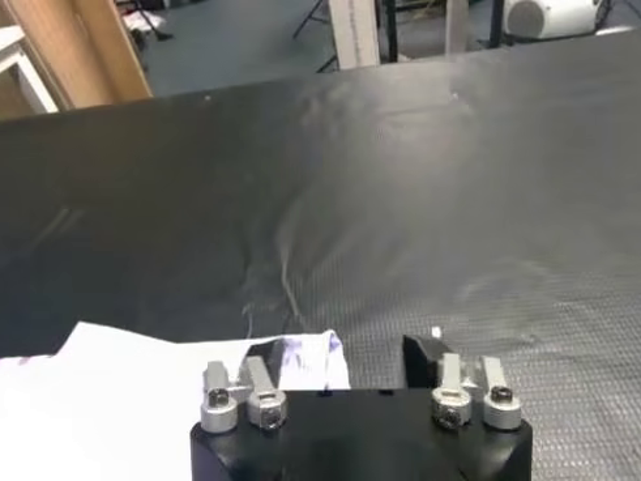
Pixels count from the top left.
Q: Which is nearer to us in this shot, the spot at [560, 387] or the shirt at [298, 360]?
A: spot at [560, 387]
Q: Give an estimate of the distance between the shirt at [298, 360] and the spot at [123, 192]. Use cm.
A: 24.8
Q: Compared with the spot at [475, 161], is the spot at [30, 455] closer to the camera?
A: yes
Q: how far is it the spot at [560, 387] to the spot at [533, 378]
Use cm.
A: 1.2
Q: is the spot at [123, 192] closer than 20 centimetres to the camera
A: no
